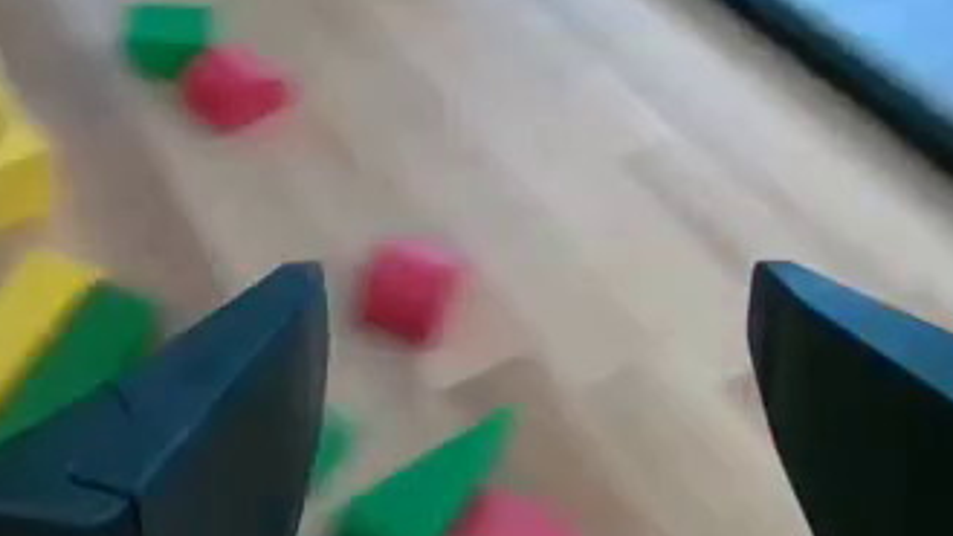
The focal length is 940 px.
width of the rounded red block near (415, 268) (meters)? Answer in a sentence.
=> The rounded red block near (415, 268) is approximately 0.032 m in width.
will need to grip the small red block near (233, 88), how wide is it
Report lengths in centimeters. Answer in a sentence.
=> For the small red block near (233, 88), the width is 3.9 cm.
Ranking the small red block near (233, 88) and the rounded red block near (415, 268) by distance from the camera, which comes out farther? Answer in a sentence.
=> Between the small red block near (233, 88) and the rounded red block near (415, 268), the more distant from the lens is the small red block.
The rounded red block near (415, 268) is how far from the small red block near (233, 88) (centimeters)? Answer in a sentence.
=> Going straight from the small red block near (233, 88) to the rounded red block near (415, 268) covers 12.1 cm.
